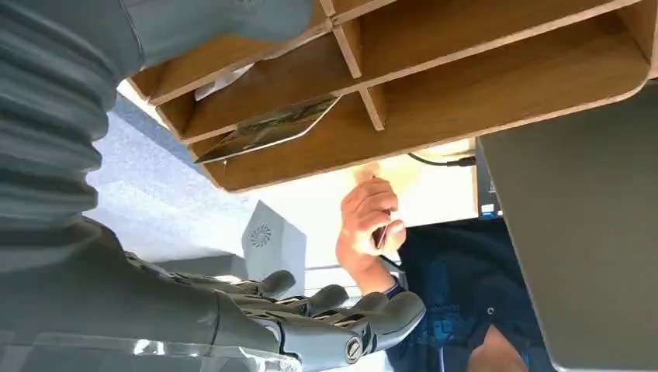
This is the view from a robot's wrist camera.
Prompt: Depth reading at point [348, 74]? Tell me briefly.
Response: Roughly 0.142 metres.

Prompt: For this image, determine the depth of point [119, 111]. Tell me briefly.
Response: Close to 1.540 metres.

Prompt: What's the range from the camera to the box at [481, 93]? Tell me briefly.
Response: About 0.140 metres.

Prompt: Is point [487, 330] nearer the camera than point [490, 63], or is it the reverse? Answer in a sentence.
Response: Point [490, 63] is closest.

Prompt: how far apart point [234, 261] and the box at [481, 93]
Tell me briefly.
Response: 3.239 metres or so.

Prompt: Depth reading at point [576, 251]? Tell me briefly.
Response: Estimated at 0.182 metres.

